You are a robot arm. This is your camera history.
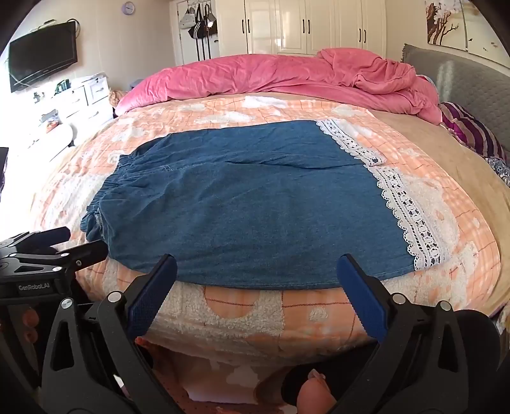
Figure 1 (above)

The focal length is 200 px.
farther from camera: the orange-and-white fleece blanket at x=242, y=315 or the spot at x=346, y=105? the spot at x=346, y=105
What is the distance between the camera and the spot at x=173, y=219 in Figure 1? 223 millimeters
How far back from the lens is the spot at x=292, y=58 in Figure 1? 779 millimeters
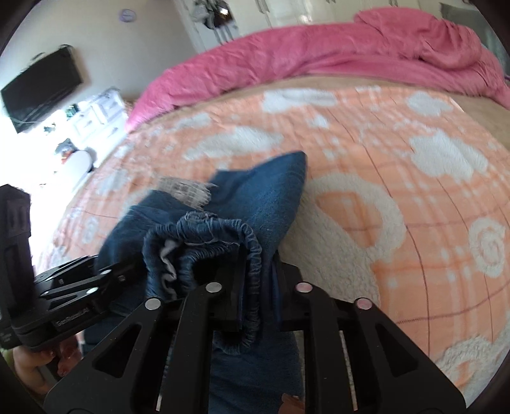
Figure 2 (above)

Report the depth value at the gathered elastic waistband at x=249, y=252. 103 millimeters
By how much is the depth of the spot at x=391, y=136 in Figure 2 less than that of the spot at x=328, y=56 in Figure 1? 564 millimeters
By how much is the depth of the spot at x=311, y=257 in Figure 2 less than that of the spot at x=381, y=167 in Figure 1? 139 millimeters
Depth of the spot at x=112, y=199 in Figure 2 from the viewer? 318 millimeters
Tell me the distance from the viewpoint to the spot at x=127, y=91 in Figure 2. 1487 millimeters
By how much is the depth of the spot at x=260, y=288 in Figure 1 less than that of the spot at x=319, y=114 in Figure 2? 114 millimeters
